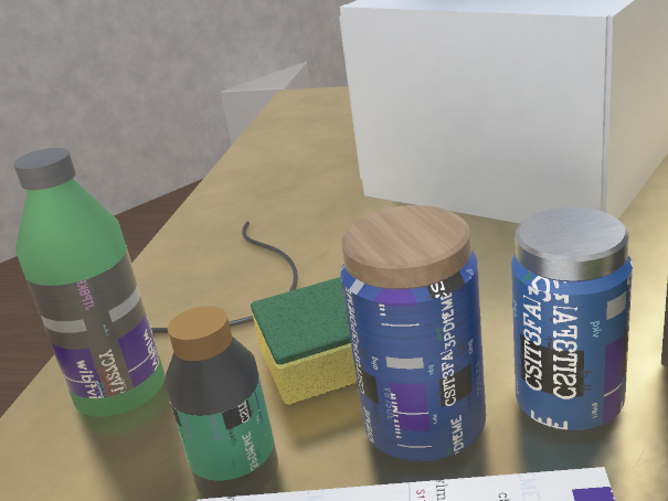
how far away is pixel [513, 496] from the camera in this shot 15.1 in.
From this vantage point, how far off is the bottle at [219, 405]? 16.1 in.
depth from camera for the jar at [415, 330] 15.4 in.
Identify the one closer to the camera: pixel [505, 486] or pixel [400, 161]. Pixel [505, 486].
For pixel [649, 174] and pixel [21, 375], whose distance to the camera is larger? Pixel [21, 375].
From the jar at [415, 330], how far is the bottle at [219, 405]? 4.2 in.
